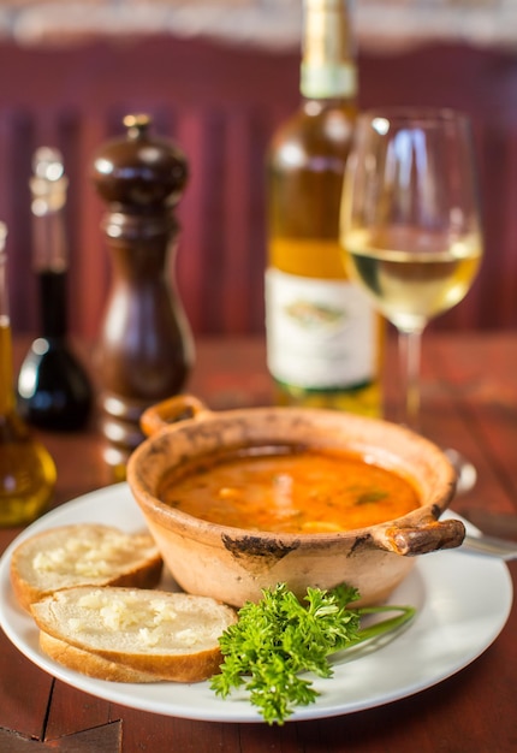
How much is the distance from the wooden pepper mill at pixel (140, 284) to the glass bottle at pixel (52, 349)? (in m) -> 0.097 m.
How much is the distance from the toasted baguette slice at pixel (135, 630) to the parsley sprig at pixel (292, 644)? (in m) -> 0.074 m.
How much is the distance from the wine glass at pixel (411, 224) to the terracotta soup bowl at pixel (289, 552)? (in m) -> 0.325 m.
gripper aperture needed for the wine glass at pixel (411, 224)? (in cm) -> 8.2 cm.
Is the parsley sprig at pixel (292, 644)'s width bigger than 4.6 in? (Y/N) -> N.
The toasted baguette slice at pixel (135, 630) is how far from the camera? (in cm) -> 70.4 cm.
